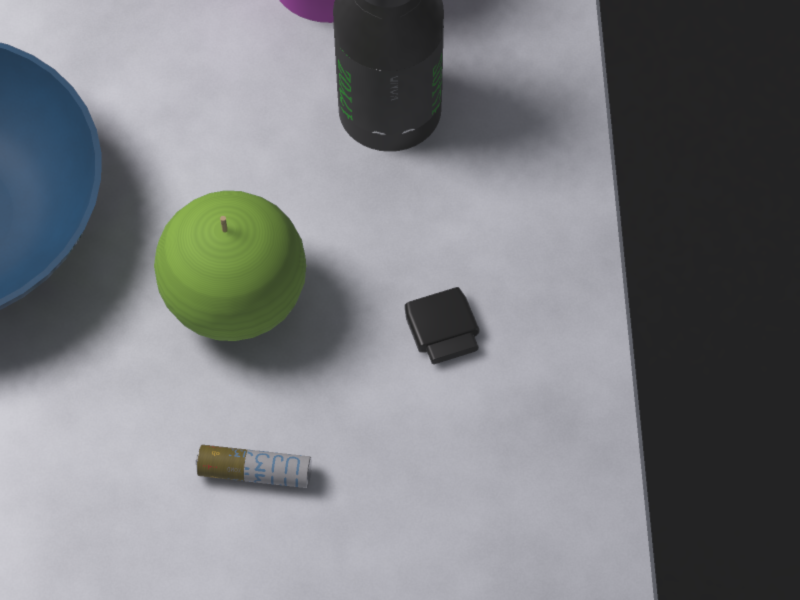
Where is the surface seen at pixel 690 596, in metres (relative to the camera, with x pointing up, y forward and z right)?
(-0.254, 1.730, 0.249)

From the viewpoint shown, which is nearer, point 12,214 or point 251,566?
point 251,566

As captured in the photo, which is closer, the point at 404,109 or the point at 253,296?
the point at 253,296

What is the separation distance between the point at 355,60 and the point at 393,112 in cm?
4.0

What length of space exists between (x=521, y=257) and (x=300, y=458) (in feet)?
0.497

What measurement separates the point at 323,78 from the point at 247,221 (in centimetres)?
14.0

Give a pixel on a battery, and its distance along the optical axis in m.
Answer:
(254, 466), 0.898 m

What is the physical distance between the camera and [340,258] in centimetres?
96.5

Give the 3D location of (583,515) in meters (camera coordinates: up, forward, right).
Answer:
(-0.096, 0.900, 0.082)

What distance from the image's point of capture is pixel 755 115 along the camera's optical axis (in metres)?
1.967

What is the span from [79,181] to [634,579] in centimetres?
32.0

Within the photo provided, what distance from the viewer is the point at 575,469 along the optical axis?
91.1 cm

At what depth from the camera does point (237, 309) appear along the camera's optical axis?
2.948 feet

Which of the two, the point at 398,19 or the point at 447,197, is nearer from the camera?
the point at 398,19

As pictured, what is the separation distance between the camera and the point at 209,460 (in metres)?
0.899

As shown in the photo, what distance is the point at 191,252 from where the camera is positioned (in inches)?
35.30

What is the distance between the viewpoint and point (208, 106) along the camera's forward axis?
1007mm

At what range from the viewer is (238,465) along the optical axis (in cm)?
89.8
